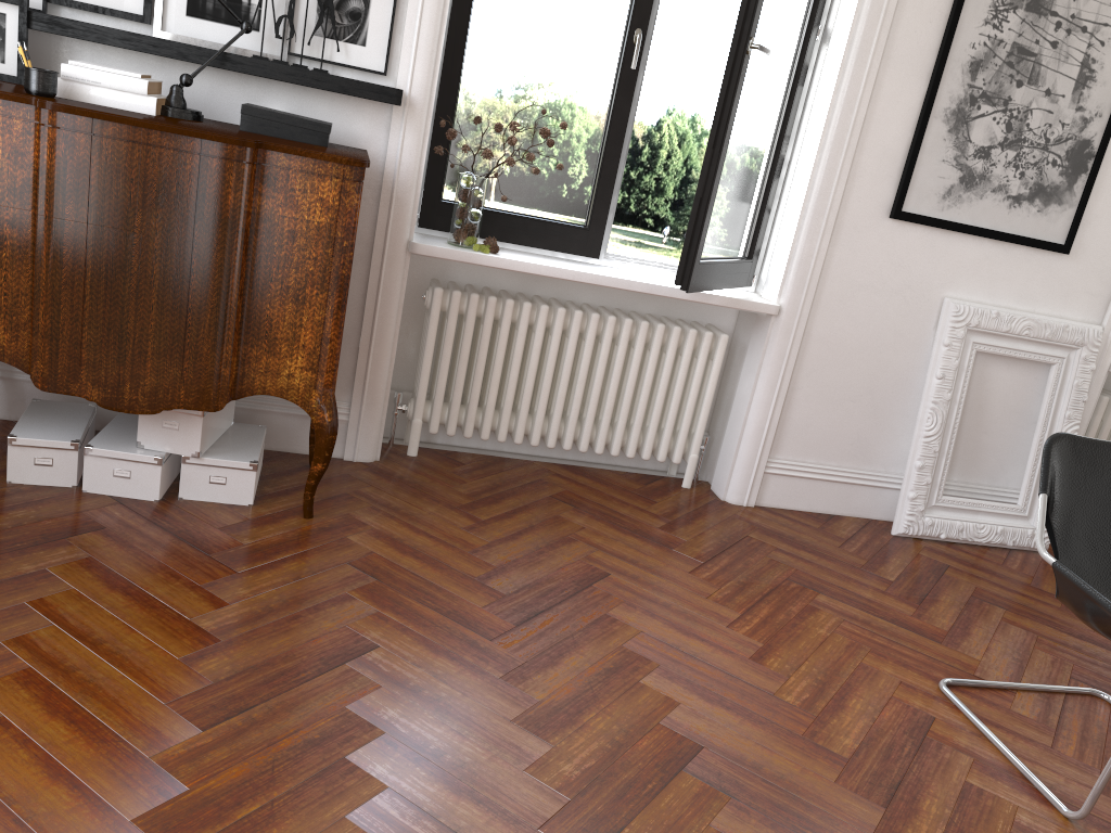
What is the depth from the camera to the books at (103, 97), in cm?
298.3
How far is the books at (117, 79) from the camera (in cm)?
297.3
